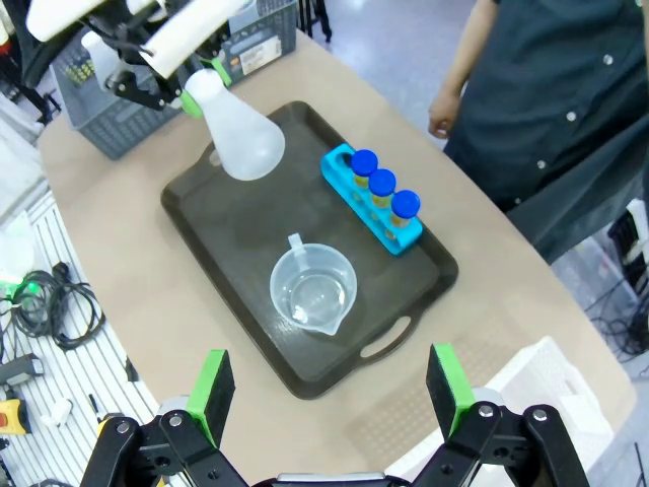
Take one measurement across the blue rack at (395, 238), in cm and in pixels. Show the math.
Real size ≈ 17.2 cm
Edges: (328, 154), (411, 244)
Size in the image = sqrt((411 - 328)^2 + (244 - 154)^2) = 122 px
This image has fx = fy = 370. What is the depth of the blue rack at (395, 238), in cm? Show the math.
Distance from the camera = focal length * real size / size in the image = 370 * 17.2 / 122 = 52.2 cm
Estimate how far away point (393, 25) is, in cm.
192.8
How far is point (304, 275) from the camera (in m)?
0.454
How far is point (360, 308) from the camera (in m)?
0.505
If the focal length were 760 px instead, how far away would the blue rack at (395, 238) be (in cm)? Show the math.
Distance from the camera = focal length * real size / size in the image = 760 * 17.2 / 122 = 107.1 cm
